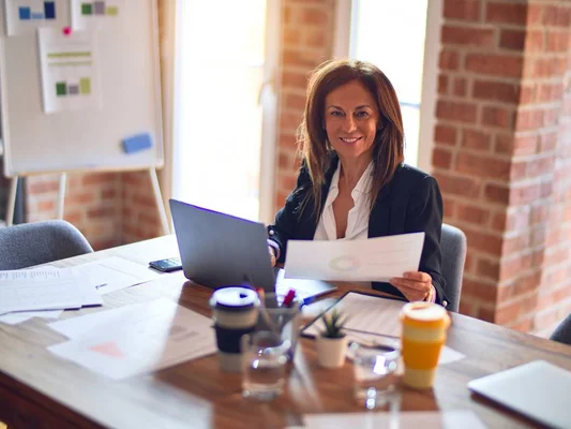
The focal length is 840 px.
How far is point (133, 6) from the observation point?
11.5 ft

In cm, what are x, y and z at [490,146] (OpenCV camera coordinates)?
(70, -23, 287)

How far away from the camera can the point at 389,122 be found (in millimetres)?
2309

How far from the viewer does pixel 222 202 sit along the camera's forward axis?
4.01 m

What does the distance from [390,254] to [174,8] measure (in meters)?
2.33

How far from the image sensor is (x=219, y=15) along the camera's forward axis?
3.80m

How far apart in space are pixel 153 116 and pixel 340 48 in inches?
34.0

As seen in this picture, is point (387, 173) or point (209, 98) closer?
point (387, 173)

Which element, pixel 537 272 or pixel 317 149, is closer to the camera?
pixel 317 149

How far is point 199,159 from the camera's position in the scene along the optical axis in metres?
4.01

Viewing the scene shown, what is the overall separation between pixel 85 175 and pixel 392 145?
2.30 m

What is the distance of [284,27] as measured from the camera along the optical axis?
354cm

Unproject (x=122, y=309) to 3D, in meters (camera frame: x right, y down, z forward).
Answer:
(-0.37, 0.21, 1.90)

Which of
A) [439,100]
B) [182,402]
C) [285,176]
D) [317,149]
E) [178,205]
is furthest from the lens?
[285,176]

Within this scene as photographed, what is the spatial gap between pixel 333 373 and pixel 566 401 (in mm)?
420

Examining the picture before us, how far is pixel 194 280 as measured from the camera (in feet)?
6.86

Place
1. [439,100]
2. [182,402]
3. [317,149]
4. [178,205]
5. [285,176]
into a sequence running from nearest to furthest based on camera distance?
[182,402], [178,205], [317,149], [439,100], [285,176]

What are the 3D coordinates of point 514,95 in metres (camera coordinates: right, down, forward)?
(0.76, -0.39, 2.78)

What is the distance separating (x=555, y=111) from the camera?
9.67 feet

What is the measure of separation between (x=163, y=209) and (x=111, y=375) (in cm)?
224

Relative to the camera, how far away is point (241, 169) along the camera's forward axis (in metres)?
3.91

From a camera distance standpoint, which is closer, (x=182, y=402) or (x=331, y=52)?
(x=182, y=402)

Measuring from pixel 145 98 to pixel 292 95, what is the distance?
0.63m
